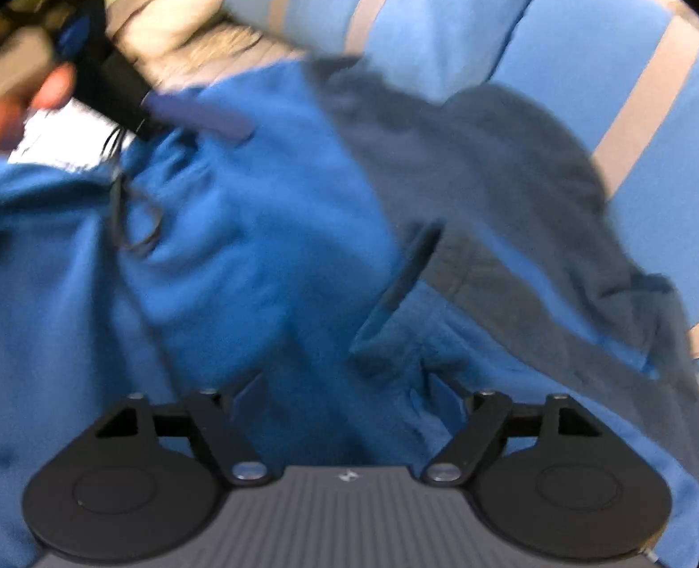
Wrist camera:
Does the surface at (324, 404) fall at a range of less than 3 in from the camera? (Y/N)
N
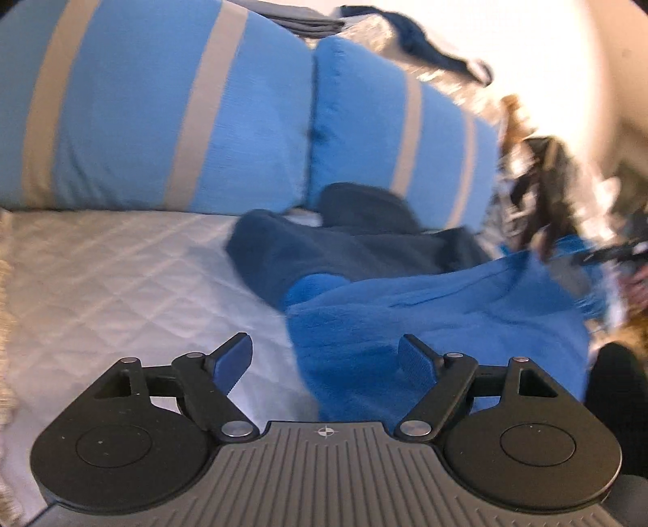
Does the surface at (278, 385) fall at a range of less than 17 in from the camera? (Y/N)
Y
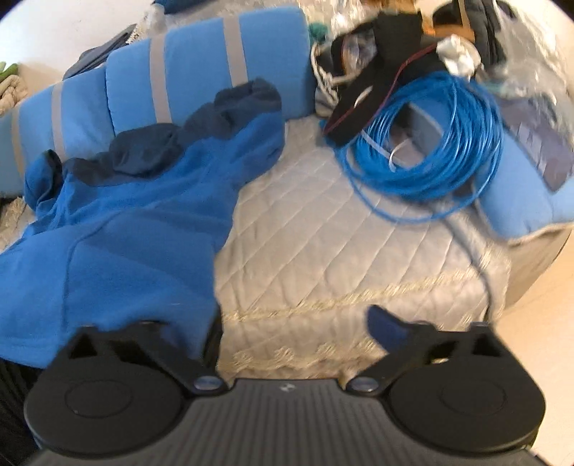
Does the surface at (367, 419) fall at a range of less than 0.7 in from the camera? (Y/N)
N
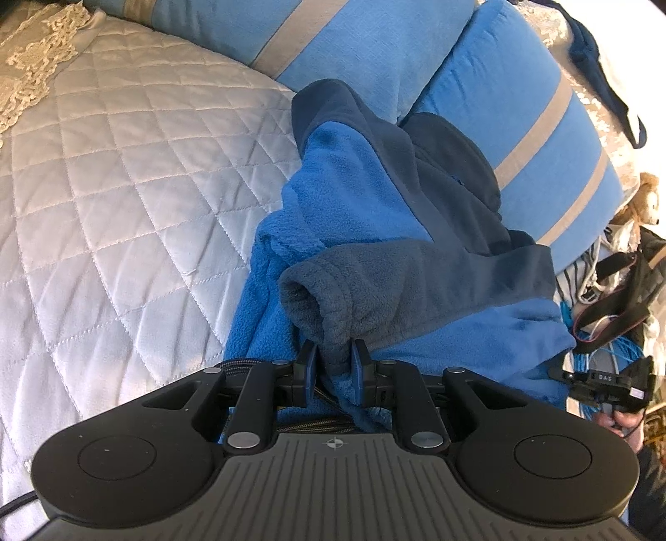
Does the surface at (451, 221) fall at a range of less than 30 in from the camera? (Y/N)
Y
